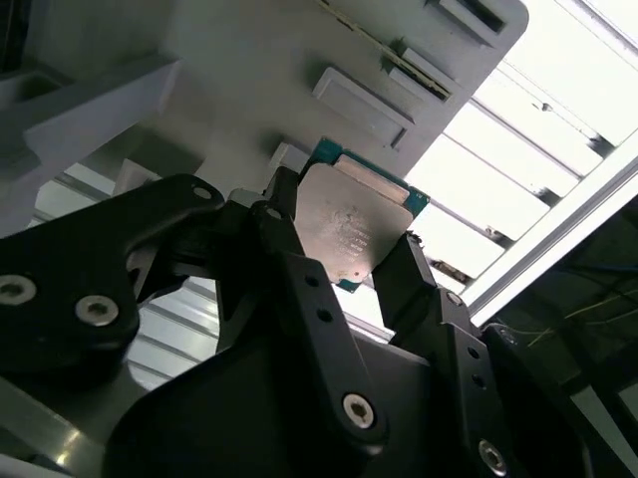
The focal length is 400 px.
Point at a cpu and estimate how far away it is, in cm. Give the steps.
Position in the image: (351, 227)
Edge pixels: (298, 185), (392, 248)
Size in the image = sqrt((392 - 298)**2 + (248 - 185)**2) = 113 px
True size ~ 4.3 cm
Distance from the camera = focal length * true size / size in the image = 400 * 4.3 / 113 = 15.2 cm
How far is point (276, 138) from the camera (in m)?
0.232
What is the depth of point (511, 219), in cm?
26.1
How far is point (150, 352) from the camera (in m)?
0.351
